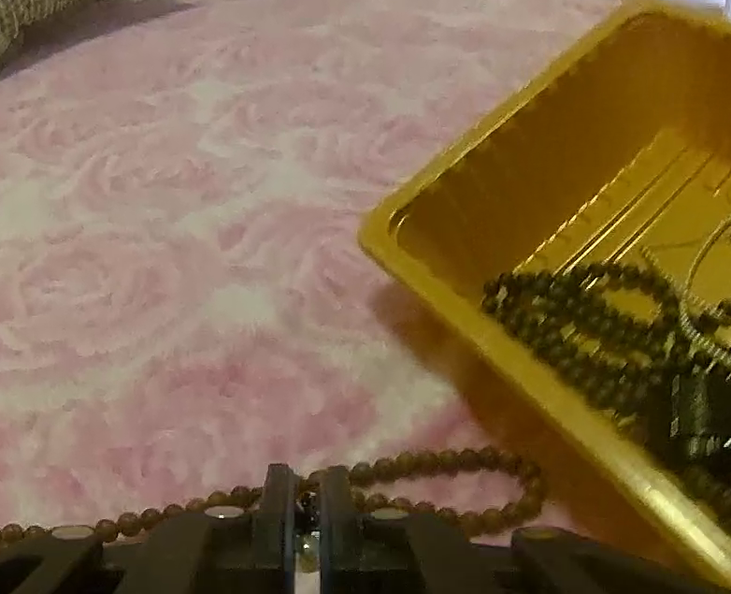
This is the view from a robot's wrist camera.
How far is pixel [575, 400] to pixel [281, 112], in inches?
The 3D distance between pixel [575, 400] and pixel [281, 112] comes to 13.9 inches.
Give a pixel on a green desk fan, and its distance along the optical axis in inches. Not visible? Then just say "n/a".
n/a
Is pixel [118, 301] nearer to the point the photo was taken from than pixel [437, 556]? (Y/N)
N.
Using depth, how far is pixel [199, 465] from the yellow tray at [516, 159], in inches? Not visible? Then just say "n/a".
The segment joining pixel [199, 465] and the yellow tray at [516, 159] has a length of 7.9 inches.
